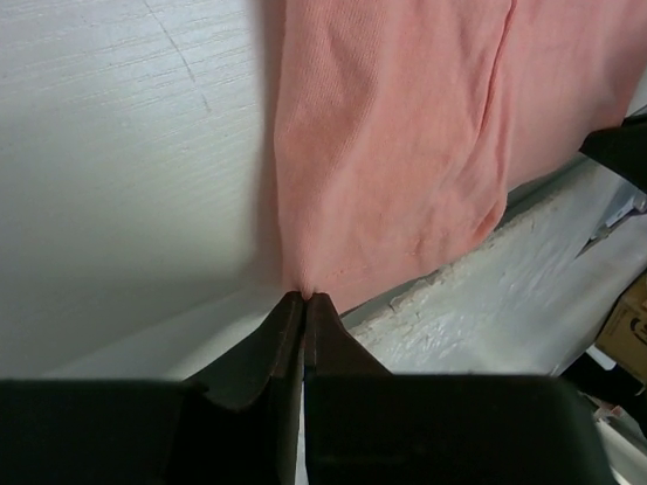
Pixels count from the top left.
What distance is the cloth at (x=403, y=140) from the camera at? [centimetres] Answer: approx. 14.1 centimetres
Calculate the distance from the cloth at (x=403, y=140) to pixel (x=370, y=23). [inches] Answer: approx. 1.6 inches
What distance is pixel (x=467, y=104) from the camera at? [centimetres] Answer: approx. 14.9 centimetres
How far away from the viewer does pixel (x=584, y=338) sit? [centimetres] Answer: approx. 74.4 centimetres
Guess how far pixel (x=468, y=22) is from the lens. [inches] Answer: approx. 5.1 inches
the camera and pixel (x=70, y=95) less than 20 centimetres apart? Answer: yes
